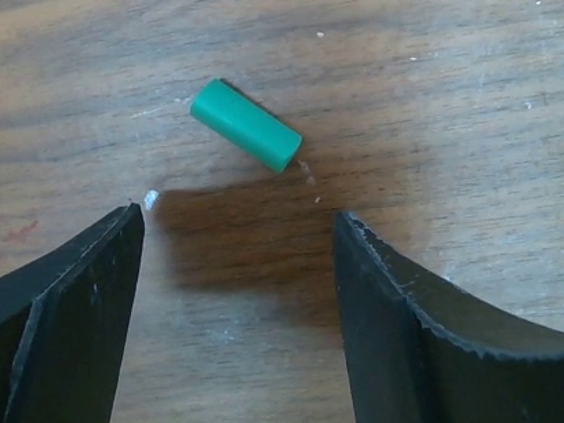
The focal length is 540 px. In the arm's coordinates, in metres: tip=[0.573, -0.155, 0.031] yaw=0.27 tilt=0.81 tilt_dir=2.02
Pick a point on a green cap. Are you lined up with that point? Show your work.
Green cap: pixel (221, 108)
Going straight down, the gripper lands at: (240, 218)
Gap right in the picture ≈ -0.003 m
Gap up in the picture ≈ 0.032 m
Picture right, in the arm's axes = (cos(yaw), sin(yaw)) = (cos(0.27), sin(0.27)) = (0.964, 0.267)
Picture up, in the arm's axes = (-sin(yaw), cos(yaw)) = (-0.267, 0.964)
Move = gap right · picture right + gap up · picture up = -0.003 · (0.964, 0.267) + 0.032 · (-0.267, 0.964) = (-0.011, 0.030) m
New position = tip + move = (0.573, -0.155) + (-0.011, 0.030) = (0.562, -0.125) m
Distance to move = √((-0.011)² + 0.030²) = 0.032 m
Lined up (within 0.02 m)? 0.032 ≥ 0.02, so no
